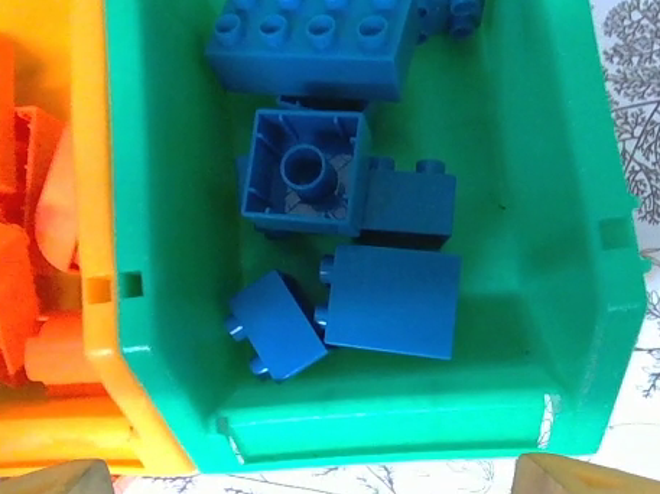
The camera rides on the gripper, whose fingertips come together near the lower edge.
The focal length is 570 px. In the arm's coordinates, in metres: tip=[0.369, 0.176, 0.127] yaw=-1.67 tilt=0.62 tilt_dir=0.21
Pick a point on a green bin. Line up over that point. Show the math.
Green bin: at (562, 254)
Spot straight below the gripper: (362, 430)
Error right in the image ≈ 0.055 m
Error up in the image ≈ 0.046 m
Image right, in the arm's axes = (cos(yaw), sin(yaw)) = (cos(-1.67), sin(-1.67)) = (-0.099, -0.995)
Image up, in the arm's axes = (-sin(yaw), cos(yaw)) = (0.995, -0.099)
Move = error right · image right + error up · image up = 0.055 · (-0.099, -0.995) + 0.046 · (0.995, -0.099) = (0.040, -0.059) m
Goal = tip + move = (0.369, 0.176) + (0.040, -0.059) = (0.409, 0.117) m
Length of the move = √(0.040² + (-0.059)²) = 0.071 m
Lined up to begin with (within 0.02 m)? 0.071 ≥ 0.02, so no
